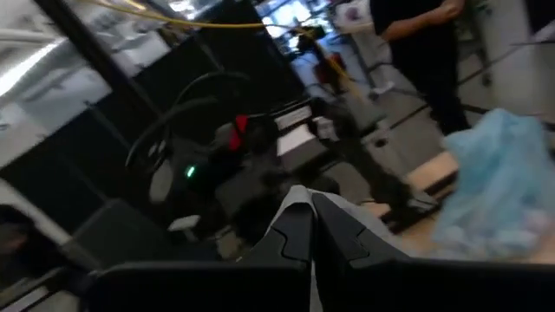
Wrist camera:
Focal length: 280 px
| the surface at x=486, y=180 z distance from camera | 0.632 metres |
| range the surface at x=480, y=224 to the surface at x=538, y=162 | 0.180 metres |
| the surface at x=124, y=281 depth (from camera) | 0.036 metres |
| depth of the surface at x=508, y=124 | 0.655 metres |
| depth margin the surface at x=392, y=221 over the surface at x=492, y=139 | 0.120 metres |
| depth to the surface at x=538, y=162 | 0.593 metres |
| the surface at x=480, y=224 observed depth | 0.595 metres |
